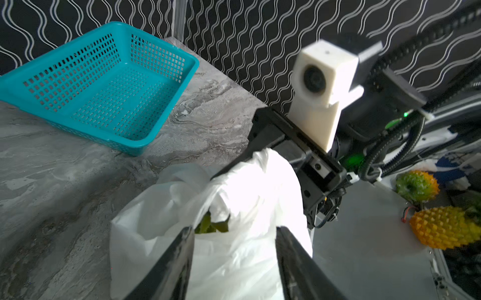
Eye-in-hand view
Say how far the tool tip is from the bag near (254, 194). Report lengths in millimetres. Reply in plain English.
Close to 29 millimeters.
